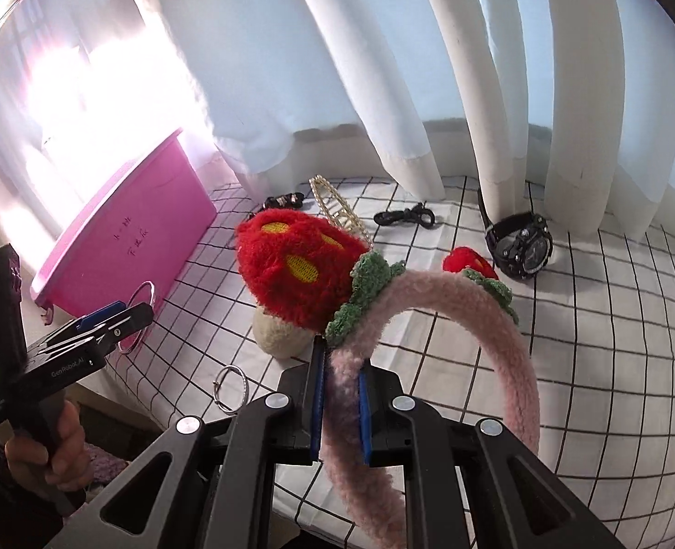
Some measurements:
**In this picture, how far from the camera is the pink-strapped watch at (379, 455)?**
Can't see any pink-strapped watch.

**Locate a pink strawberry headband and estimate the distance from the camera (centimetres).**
(428, 288), 12.1 centimetres

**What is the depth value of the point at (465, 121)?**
About 29.4 centimetres.

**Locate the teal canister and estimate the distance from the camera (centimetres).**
No teal canister in this image.

